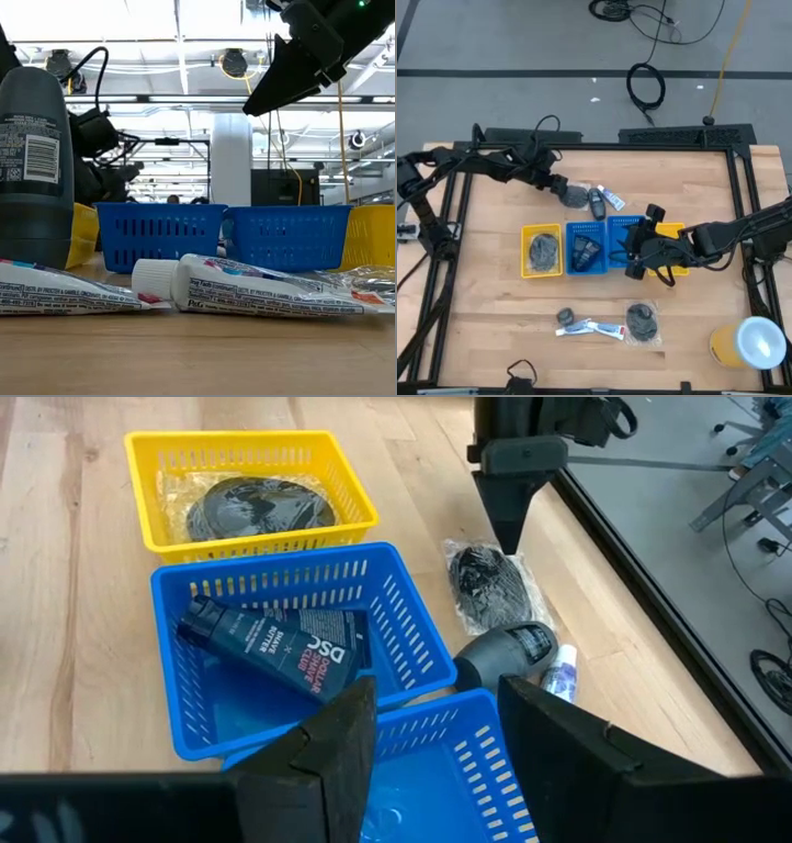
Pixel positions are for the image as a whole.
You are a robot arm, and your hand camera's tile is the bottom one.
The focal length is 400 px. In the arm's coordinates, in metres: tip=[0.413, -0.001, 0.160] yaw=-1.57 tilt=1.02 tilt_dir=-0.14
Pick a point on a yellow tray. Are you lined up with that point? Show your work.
Yellow tray: at (352, 497)
Going straight down, the gripper lands at: (352, 816)
Error right in the image ≈ -0.024 m
Error up in the image ≈ 0.216 m
Image right, in the arm's axes = (cos(yaw), sin(yaw)) = (cos(-1.57), sin(-1.57)) = (0.001, -1.000)
Image up, in the arm's axes = (-sin(yaw), cos(yaw)) = (1.000, 0.001)
Move = error right * image right + error up * image up = -0.024 * (0.001, -1.000) + 0.216 * (1.000, 0.001) = (0.216, 0.024) m
New position = tip + move = (0.413, -0.001) + (0.216, 0.024) = (0.629, 0.023) m
Distance to move = sqrt(0.216^2 + 0.024^2) = 0.217 m
Lined up (within 0.02 m)? 0.217 >= 0.02, so no
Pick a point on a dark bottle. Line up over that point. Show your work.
Dark bottle: at (275, 648)
Going straight down, the gripper lands at: (352, 816)
Error right in the image ≈ -0.057 m
Error up in the image ≈ 0.073 m
Image right, in the arm's axes = (cos(yaw), sin(yaw)) = (cos(-1.57), sin(-1.57)) = (0.001, -1.000)
Image up, in the arm's axes = (-sin(yaw), cos(yaw)) = (1.000, 0.001)
Move = error right * image right + error up * image up = -0.057 * (0.001, -1.000) + 0.073 * (1.000, 0.001) = (0.073, 0.057) m
New position = tip + move = (0.413, -0.001) + (0.073, 0.057) = (0.486, 0.056) m
Distance to move = sqrt(0.073^2 + 0.057^2) = 0.093 m
Already lined up (within 0.02 m)? 0.093 >= 0.02, so no
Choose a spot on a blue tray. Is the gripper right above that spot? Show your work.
Blue tray: at (186, 735)
Going straight down, the gripper lands at: (352, 816)
Error right in the image ≈ -0.087 m
Error up in the image ≈ 0.018 m
Image right, in the arm's axes = (cos(yaw), sin(yaw)) = (cos(-1.57), sin(-1.57)) = (0.001, -1.000)
Image up, in the arm's axes = (-sin(yaw), cos(yaw)) = (1.000, 0.001)
Move = error right * image right + error up * image up = -0.087 * (0.001, -1.000) + 0.018 * (1.000, 0.001) = (0.018, 0.087) m
New position = tip + move = (0.413, -0.001) + (0.018, 0.087) = (0.431, 0.086) m
Distance to move = sqrt(0.018^2 + 0.087^2) = 0.089 m
Lined up (within 0.02 m)? 0.089 >= 0.02, so no
